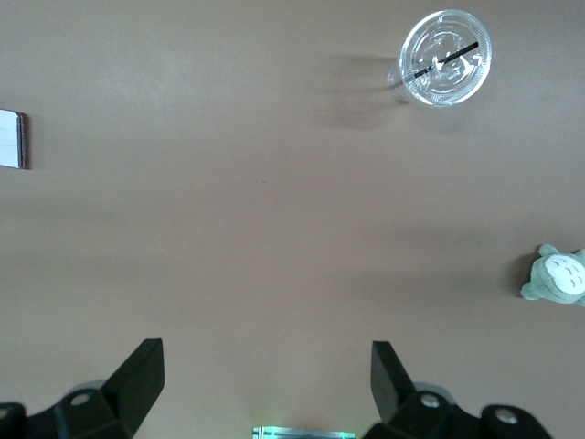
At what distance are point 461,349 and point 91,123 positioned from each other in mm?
721

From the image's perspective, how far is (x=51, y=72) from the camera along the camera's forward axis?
0.527 meters

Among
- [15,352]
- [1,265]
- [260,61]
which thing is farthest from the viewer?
[15,352]

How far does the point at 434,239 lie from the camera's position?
0.576 meters

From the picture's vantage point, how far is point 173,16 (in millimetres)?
507

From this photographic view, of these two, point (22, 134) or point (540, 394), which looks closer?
point (22, 134)

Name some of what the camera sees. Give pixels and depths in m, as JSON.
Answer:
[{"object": "phone", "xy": [10, 139], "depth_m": 0.532}, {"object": "grey-green plush toy", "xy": [557, 278], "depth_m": 0.525}]

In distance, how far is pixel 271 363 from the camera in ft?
2.084

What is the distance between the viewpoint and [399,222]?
570 mm

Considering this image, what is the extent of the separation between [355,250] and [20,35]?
0.599 metres

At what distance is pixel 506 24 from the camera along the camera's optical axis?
19.70 inches

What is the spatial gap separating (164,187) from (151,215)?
2.12 inches

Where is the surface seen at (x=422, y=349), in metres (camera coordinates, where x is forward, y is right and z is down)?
(0.622, 0.226, 0.228)

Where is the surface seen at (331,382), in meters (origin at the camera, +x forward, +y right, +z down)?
(0.642, 0.066, 0.295)

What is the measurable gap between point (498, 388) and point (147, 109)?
76.7 centimetres

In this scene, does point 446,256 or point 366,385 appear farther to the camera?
point 366,385

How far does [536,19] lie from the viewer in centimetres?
49.9

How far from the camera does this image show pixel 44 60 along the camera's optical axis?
20.61 inches
